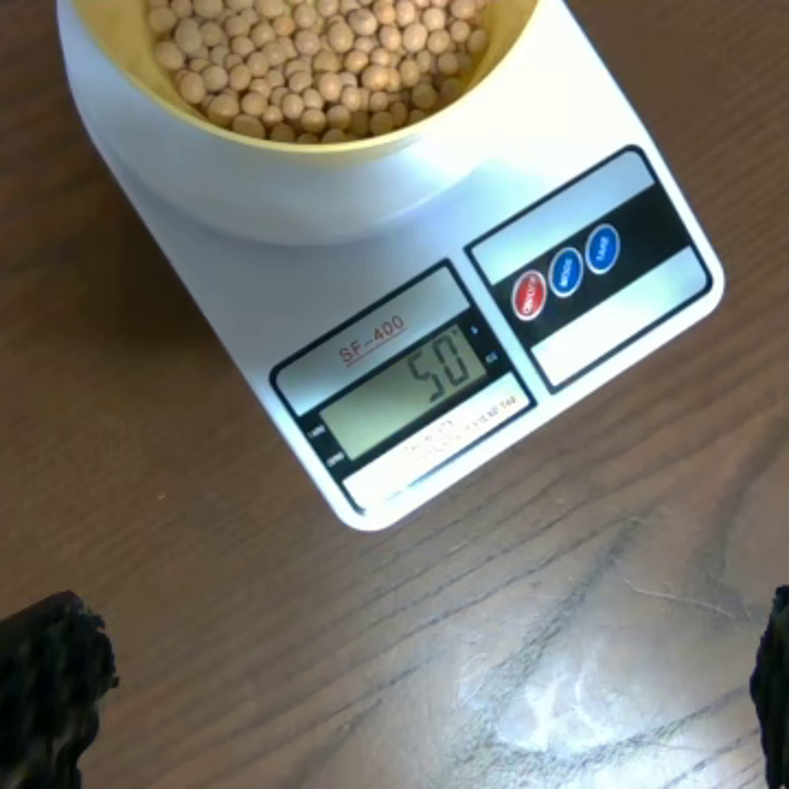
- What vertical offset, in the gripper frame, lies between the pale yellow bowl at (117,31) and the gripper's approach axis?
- up by 7.6 centimeters
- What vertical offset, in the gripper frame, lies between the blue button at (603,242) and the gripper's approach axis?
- up by 1.6 centimeters
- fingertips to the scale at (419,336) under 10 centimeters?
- no
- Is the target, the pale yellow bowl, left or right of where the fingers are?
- left
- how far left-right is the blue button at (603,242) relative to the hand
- right by 5.4 centimeters
